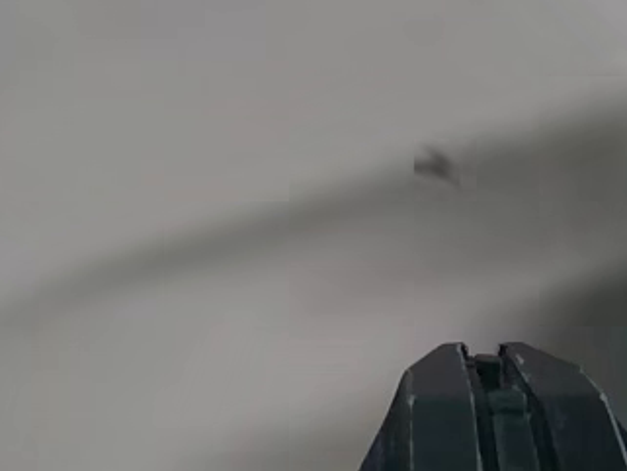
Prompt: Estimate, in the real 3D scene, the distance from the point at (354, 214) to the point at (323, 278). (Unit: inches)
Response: 0.6 in

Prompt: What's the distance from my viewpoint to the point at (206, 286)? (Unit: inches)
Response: 6.0 in

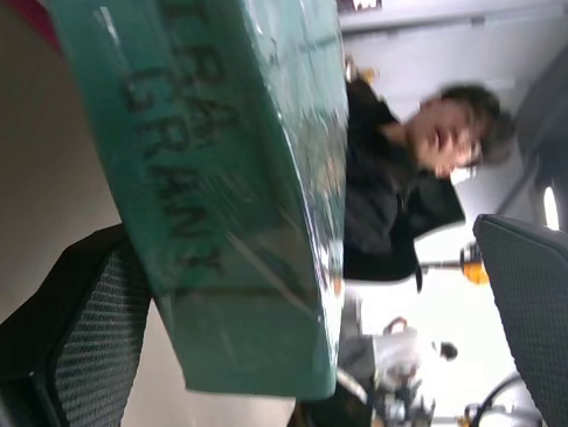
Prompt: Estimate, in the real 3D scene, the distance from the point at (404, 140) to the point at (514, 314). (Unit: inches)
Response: 35.8 in

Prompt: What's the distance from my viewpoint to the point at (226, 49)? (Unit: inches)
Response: 2.4 in

